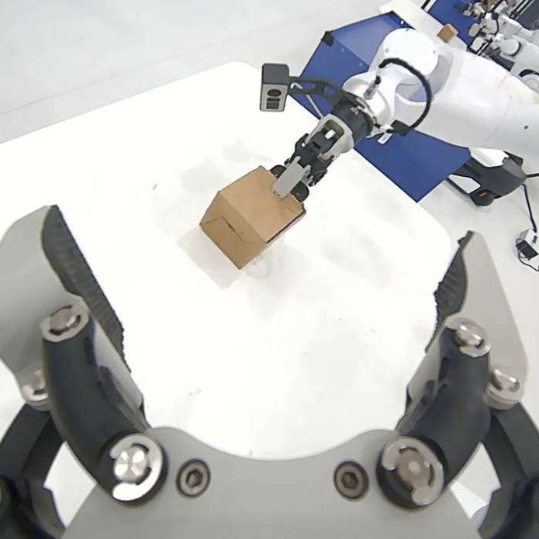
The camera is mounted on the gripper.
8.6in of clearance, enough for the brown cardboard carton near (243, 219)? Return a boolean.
True
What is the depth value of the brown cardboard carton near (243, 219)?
17.0in
